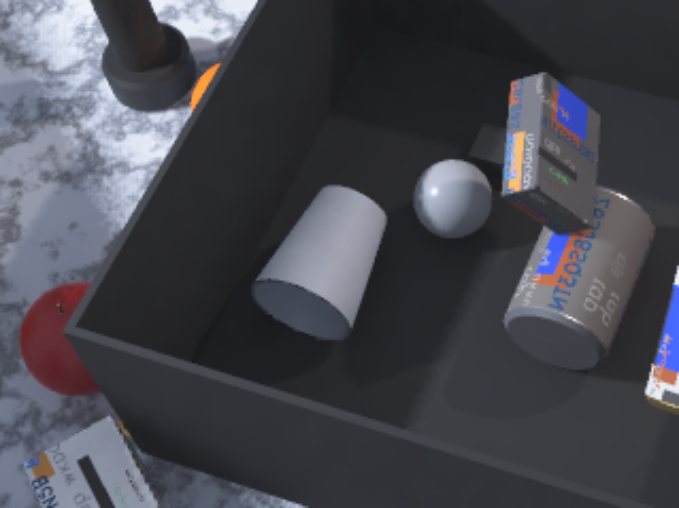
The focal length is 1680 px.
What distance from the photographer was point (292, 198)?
1275 mm

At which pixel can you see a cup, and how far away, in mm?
(322, 264), 1155 mm

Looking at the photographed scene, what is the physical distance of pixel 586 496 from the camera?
923mm

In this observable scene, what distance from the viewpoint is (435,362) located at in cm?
117.8

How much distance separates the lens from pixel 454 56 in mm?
1321

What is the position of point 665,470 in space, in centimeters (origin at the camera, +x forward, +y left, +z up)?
(110.1, -21.5, -14.4)

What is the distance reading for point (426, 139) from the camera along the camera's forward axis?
128.2 centimetres

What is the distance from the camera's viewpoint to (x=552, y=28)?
4.104ft

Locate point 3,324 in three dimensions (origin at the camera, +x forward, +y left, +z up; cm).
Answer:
(126.6, 24.4, -5.1)

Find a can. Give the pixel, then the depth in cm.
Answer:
(580, 285), 110.5 cm

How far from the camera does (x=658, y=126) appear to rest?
124.9 cm

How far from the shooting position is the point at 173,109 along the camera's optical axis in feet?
4.42

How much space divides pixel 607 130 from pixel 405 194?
0.525 ft
